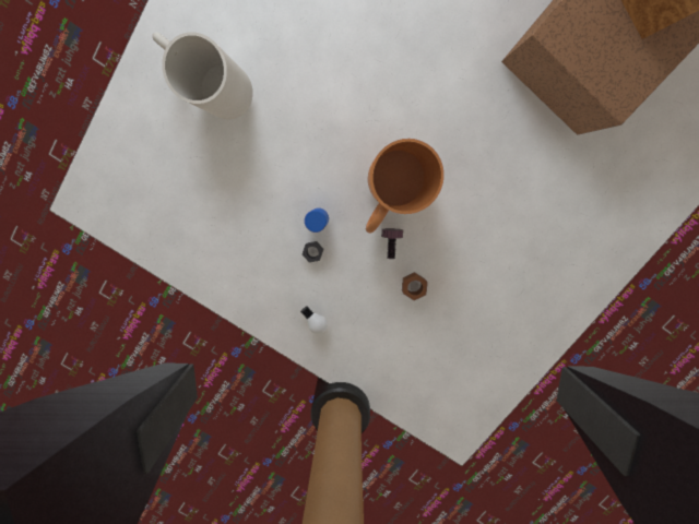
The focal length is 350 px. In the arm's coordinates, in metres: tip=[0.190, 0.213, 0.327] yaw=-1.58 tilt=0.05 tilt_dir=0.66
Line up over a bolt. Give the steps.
Bolt: pixel (391, 239)
Where the gripper would land: (362, 227)
Error right in the picture ≈ 0.037 m
Error up in the picture ≈ -0.013 m
Picture right, in the arm's axes = (cos(yaw), sin(yaw)) = (cos(-1.58), sin(-1.58)) = (-0.009, -1.000)
Picture up, in the arm's axes = (-sin(yaw), cos(yaw)) = (1.000, -0.009)
Move = error right · picture right + error up · picture up = 0.037 · (-0.009, -1.000) + (-0.013) · (1.000, -0.009) = (-0.013, -0.037) m
Target = tip + move = (0.190, 0.213) + (-0.013, -0.037) = (0.177, 0.176) m
Distance to move = √((-0.013)² + (-0.037)²) = 0.039 m
Lined up to begin with (within 0.02 m)? 0.039 ≥ 0.02, so no
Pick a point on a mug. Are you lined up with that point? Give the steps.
Mug: pixel (404, 179)
Where the gripper would land: (362, 227)
Error right in the picture ≈ 0.052 m
Error up in the picture ≈ 0.064 m
Picture right, in the arm's axes = (cos(yaw), sin(yaw)) = (cos(-1.58), sin(-1.58)) = (-0.009, -1.000)
Picture up, in the arm's axes = (-sin(yaw), cos(yaw)) = (1.000, -0.009)
Move = error right · picture right + error up · picture up = 0.052 · (-0.009, -1.000) + 0.064 · (1.000, -0.009) = (0.064, -0.053) m
Target = tip + move = (0.190, 0.213) + (0.064, -0.053) = (0.254, 0.160) m
Distance to move = √(0.064² + (-0.053)²) = 0.083 m
Lined up (within 0.02 m)? 0.083 ≥ 0.02, so no
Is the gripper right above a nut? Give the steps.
Nut: pixel (308, 255)
Where the gripper would land: (362, 227)
Error right in the picture ≈ -0.074 m
Error up in the picture ≈ -0.039 m
Picture right, in the arm's axes = (cos(yaw), sin(yaw)) = (cos(-1.58), sin(-1.58)) = (-0.009, -1.000)
Picture up, in the arm's axes = (-sin(yaw), cos(yaw)) = (1.000, -0.009)
Move = error right · picture right + error up · picture up = -0.074 · (-0.009, -1.000) + (-0.039) · (1.000, -0.009) = (-0.038, 0.074) m
Target = tip + move = (0.190, 0.213) + (-0.038, 0.074) = (0.152, 0.287) m
Distance to move = √((-0.038)² + 0.074²) = 0.083 m
Lined up (within 0.02 m)? 0.083 ≥ 0.02, so no
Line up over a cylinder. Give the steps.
Cylinder: pixel (316, 219)
Where the gripper would land: (362, 227)
Error right in the picture ≈ -0.059 m
Error up in the picture ≈ 0.013 m
Picture right, in the arm's axes = (cos(yaw), sin(yaw)) = (cos(-1.58), sin(-1.58)) = (-0.009, -1.000)
Picture up, in the arm's axes = (-sin(yaw), cos(yaw)) = (1.000, -0.009)
Move = error right · picture right + error up · picture up = -0.059 · (-0.009, -1.000) + 0.013 · (1.000, -0.009) = (0.014, 0.059) m
Target = tip + move = (0.190, 0.213) + (0.014, 0.059) = (0.204, 0.272) m
Distance to move = √(0.014² + 0.059²) = 0.061 m
Lined up to begin with (within 0.02 m)? 0.061 ≥ 0.02, so no
